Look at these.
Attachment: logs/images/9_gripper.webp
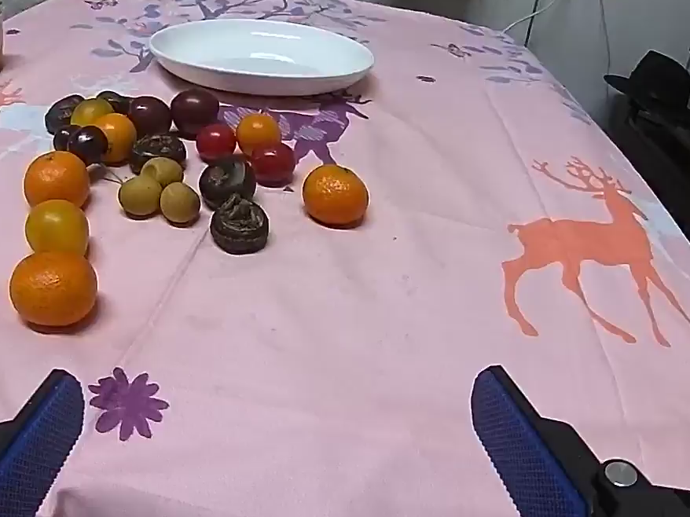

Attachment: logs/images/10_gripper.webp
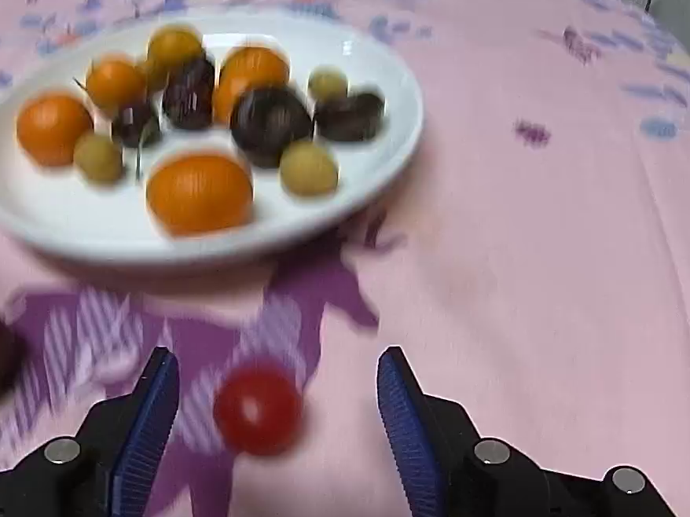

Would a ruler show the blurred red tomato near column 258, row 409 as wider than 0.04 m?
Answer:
No
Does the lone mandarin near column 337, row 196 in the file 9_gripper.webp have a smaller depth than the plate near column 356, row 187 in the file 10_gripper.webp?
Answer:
No
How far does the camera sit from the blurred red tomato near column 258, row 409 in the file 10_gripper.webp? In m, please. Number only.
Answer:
0.141
